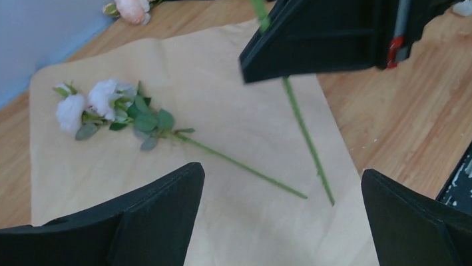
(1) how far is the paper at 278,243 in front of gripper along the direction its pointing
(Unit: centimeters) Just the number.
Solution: 8.1
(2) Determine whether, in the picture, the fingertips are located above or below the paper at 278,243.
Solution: above
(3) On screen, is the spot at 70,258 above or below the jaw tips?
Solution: below
